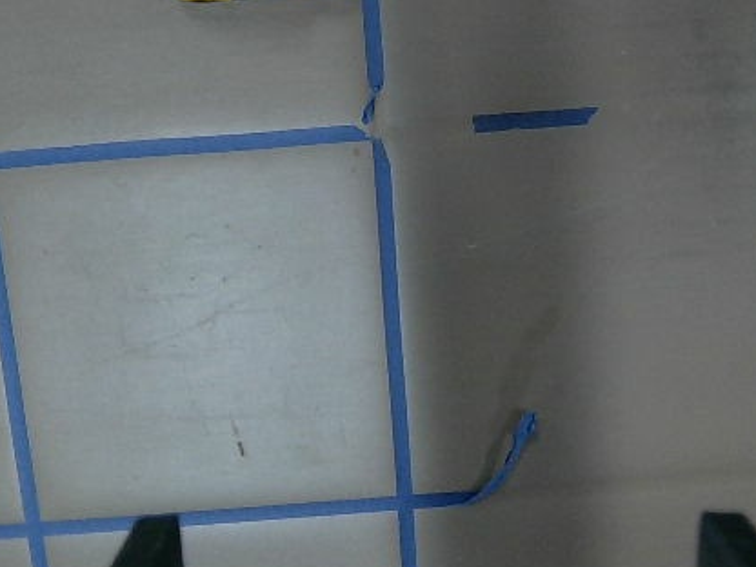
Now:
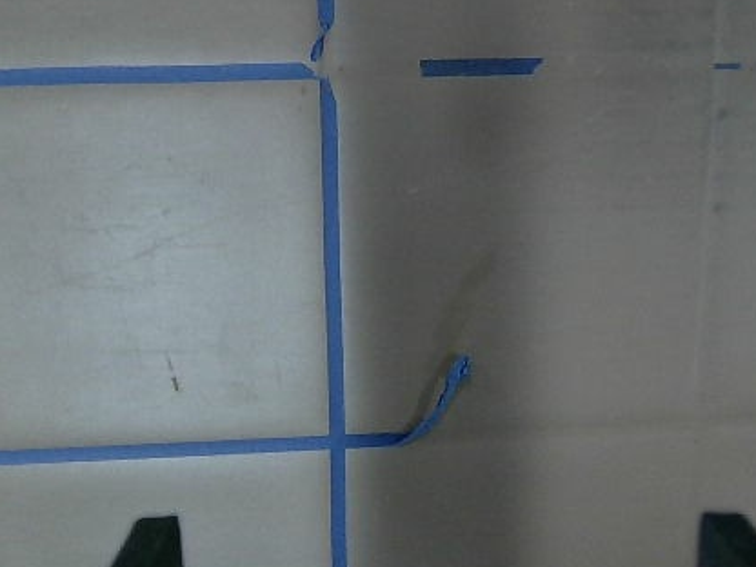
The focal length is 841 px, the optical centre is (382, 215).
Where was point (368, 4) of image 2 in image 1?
[417, 64]
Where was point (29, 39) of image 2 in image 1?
[88, 116]
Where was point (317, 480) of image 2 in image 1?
[386, 541]
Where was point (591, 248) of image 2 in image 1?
[657, 296]
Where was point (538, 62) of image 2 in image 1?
[593, 112]
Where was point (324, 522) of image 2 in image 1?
out of view
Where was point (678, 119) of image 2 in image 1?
[741, 161]
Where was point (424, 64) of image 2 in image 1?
[476, 120]
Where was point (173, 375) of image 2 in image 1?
[238, 440]
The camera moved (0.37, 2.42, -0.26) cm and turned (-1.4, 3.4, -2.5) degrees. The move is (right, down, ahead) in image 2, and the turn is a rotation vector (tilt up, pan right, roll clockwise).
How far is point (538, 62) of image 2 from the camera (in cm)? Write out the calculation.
Same point in image 1: (593, 112)
Lens distortion: small
With the camera's turn undone = (593, 112) rotated by (1.4, -3.4, 2.5) degrees = (546, 101)
Parallax in y = 101 - 62 = 39 px
Pixels from centre = 101 - 215 = -114 px
Depth = (focal length * move down - pixels from centre * move ahead) / parallax = (841 * 2.42 - (-114) * (-0.26)) / 39 = (2035.22 - 29.64) / 39 = 2005.58 / 39 = 51.4 cm
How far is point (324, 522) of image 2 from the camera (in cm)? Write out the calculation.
Same point in image 1: out of view, so can't triangulate
Estimated depth: about 56.5 cm
